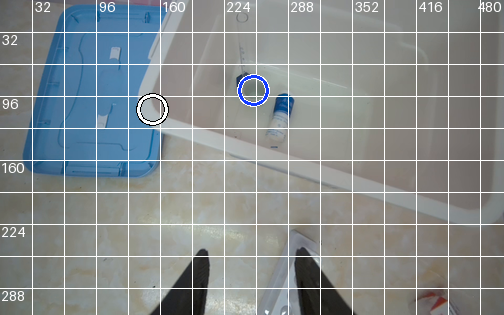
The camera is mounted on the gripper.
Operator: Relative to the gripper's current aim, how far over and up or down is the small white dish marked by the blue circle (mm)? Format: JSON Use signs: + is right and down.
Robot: {"right_mm": 10, "down_mm": -45}
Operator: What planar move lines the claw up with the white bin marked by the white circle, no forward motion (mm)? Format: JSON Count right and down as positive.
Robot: {"right_mm": -86, "down_mm": -53}
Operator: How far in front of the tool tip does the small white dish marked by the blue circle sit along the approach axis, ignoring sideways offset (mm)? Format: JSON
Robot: {"answer_mm": 282}
